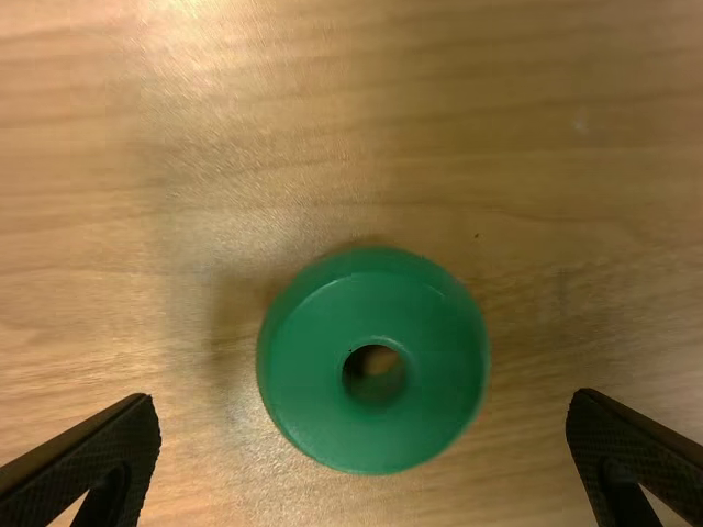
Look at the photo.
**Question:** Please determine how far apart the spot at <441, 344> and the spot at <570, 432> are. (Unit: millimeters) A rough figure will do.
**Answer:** 31 mm

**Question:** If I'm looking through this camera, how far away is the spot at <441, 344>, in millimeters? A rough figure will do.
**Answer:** 98 mm

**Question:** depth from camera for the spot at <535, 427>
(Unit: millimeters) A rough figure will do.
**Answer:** 125 mm

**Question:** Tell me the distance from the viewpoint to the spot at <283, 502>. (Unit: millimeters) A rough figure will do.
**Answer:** 127 mm

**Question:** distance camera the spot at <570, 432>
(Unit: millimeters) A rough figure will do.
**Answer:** 80 mm

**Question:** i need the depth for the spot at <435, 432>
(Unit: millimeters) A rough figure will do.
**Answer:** 101 mm

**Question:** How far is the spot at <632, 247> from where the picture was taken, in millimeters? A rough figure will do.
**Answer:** 116 mm

